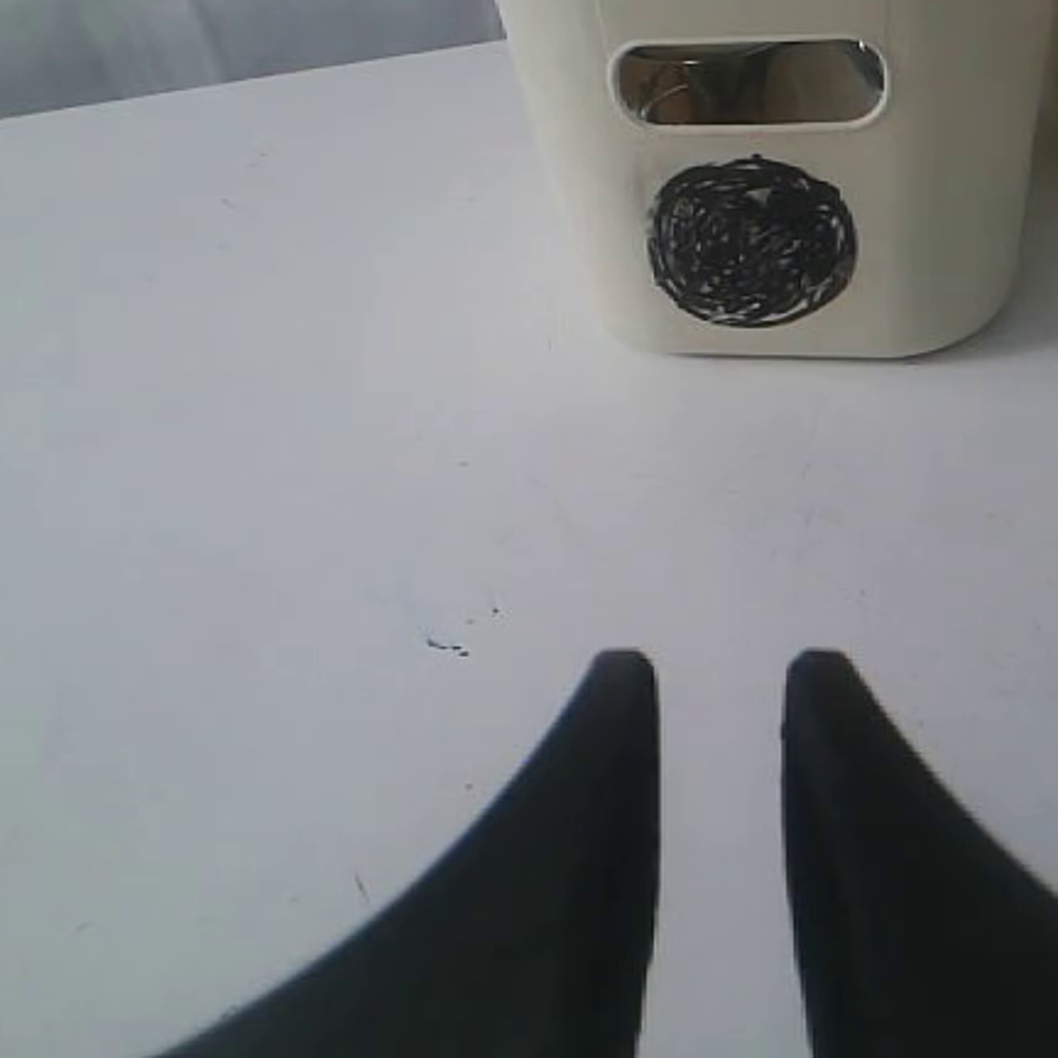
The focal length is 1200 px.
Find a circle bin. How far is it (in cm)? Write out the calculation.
Position in the image: (841, 219)
Opposite edges: (532, 120), (1034, 120)
Size in the image = 1034 - 532 = 502 px
Physical size ≈ 15.6 cm
Distance = focal length · physical size / size in the image = 1200 · 15.6 / 502 = 37.3 cm
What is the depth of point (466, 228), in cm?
53.2
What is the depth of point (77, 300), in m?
0.516
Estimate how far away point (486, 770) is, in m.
0.299
